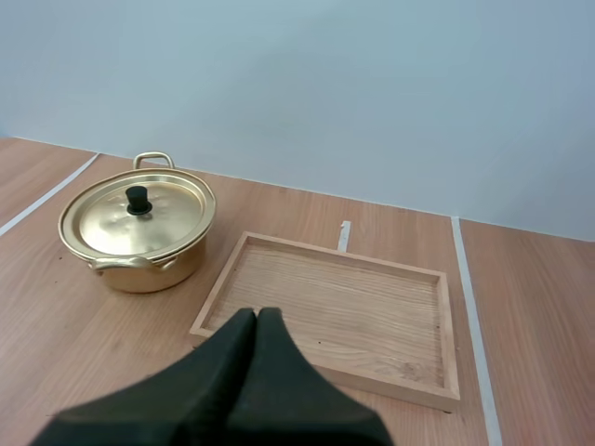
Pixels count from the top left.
Prompt: would the lidded pot seen at 140,228 be more than 10 cm across
Response: yes

Prompt: What's the distance from my viewpoint to the lidded pot seen at 140,228 in centimetres?
Response: 38.6 cm

